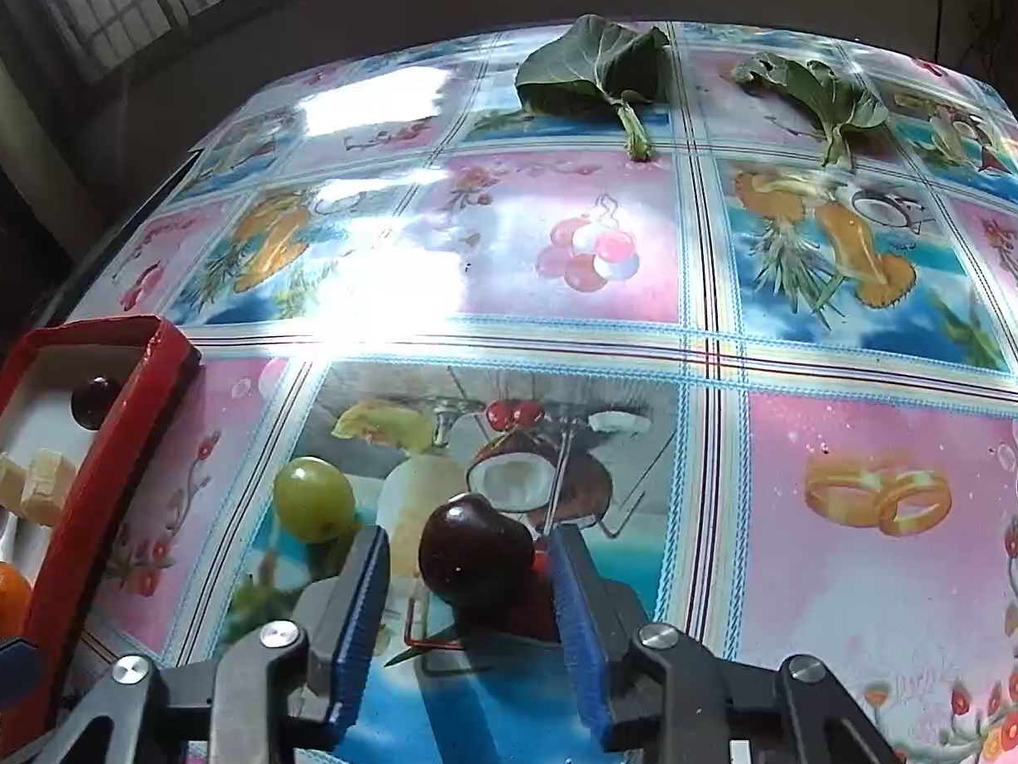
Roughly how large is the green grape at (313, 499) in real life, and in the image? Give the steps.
Actual span ~ 2.5 cm
Edges: (299, 458), (327, 540)
Span in pixels = sqrt((327 - 299)**2 + (540 - 458)**2) = 87 px
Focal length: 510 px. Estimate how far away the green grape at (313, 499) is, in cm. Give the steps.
Depth = focal length * actual span / span in pixels = 510 * 2.5 / 87 = 14.7 cm
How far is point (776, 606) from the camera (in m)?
0.103
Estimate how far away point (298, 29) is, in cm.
98.1
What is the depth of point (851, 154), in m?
0.192
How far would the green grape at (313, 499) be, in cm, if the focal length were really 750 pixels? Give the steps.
Depth = focal length * actual span / span in pixels = 750 * 2.5 / 87 = 21.6 cm
